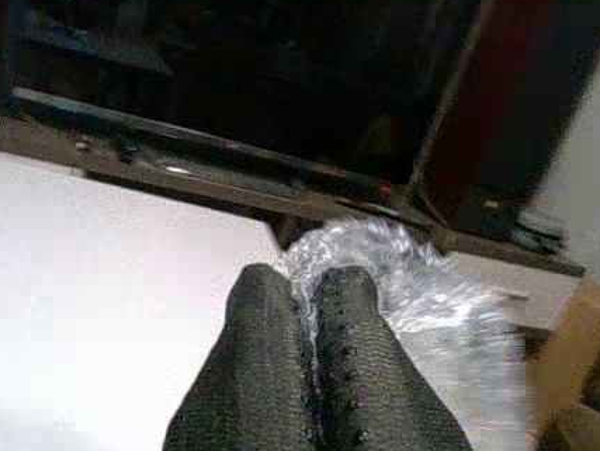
At what distance from the camera does the point at <308, 243> appear?
=> 12.0cm or so.
So how far is the point at <115, 159> from the point at <354, 298>?
=> Around 127.2cm, point to point.
Estimate the camera's range to the point at <354, 298>.
=> The depth is 8.5cm.
I want to know how far the point at <115, 159> is from the camera.
=> I'd estimate 127.1cm.
In this picture, how far from the camera is the point at <255, 325>?
=> The depth is 7.4cm.
whether the point at <513, 382> is farther from the viewer than the point at <402, 413>
=> yep
